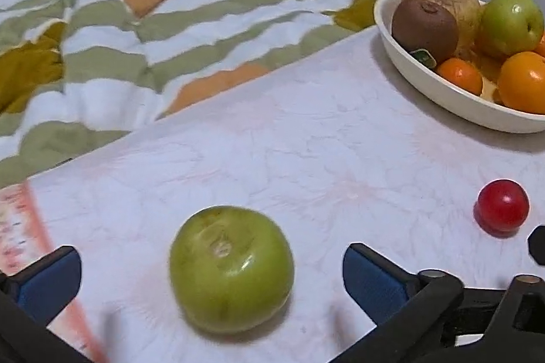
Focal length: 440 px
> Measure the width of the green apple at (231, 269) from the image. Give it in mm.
about 49 millimeters
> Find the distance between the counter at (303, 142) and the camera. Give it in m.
about 0.266 meters
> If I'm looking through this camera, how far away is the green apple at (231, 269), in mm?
about 157 millimeters
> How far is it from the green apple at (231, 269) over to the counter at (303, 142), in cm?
about 12.9 centimeters
